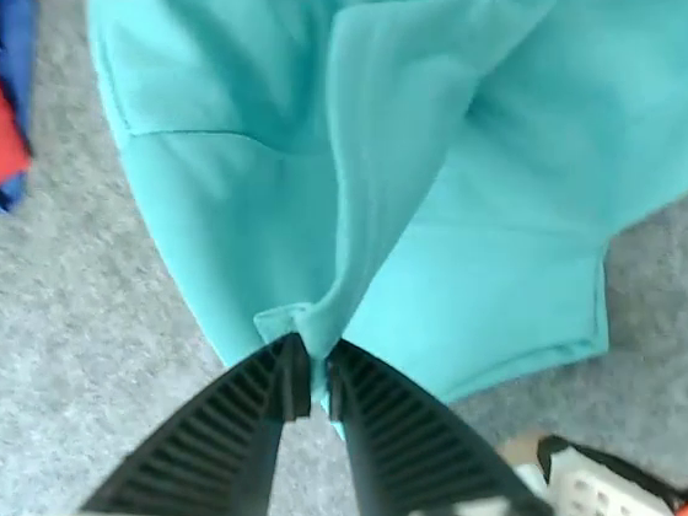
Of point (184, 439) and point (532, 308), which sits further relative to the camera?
point (532, 308)

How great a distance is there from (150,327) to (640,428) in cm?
20.7

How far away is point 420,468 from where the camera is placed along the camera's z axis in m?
0.091

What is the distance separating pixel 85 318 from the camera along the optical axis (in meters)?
0.228

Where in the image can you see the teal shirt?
(473,148)

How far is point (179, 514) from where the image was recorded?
0.080 m

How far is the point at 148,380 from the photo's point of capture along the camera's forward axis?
0.236 meters

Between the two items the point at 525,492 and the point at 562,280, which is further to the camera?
the point at 562,280

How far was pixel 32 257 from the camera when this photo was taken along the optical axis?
0.220 meters

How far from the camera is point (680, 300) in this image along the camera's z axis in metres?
0.218

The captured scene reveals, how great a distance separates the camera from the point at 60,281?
0.731ft

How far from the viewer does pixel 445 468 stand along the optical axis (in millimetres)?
90

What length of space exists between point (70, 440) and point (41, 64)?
160mm

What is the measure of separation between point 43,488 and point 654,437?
275mm

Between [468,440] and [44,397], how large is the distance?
0.697 ft

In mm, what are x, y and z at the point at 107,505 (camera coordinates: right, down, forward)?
(-34, 36, 82)

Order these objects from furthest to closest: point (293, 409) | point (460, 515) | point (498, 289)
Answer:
point (498, 289)
point (293, 409)
point (460, 515)

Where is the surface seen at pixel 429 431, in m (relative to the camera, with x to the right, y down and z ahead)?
(0.015, 0.030, 0.098)
